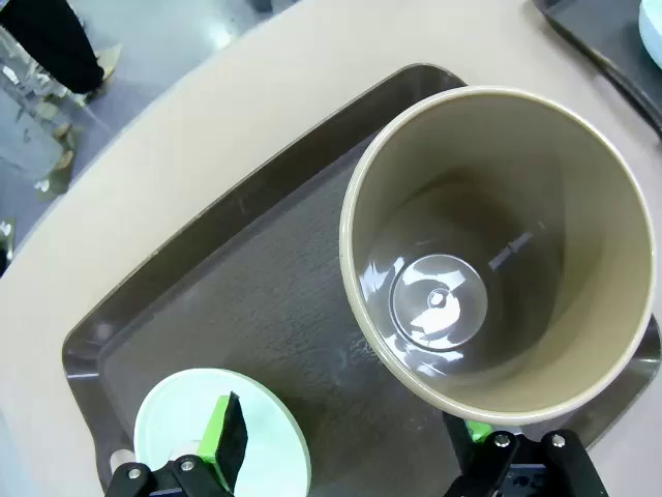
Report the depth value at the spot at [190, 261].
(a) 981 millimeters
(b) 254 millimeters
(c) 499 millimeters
b
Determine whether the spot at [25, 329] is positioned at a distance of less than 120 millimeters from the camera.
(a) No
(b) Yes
a
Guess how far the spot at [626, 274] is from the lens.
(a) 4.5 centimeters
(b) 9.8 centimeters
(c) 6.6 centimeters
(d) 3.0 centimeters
b
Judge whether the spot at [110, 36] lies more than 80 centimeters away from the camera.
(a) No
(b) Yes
b
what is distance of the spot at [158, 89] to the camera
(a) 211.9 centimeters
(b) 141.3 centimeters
b
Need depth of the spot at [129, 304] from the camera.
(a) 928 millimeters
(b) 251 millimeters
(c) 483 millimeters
b
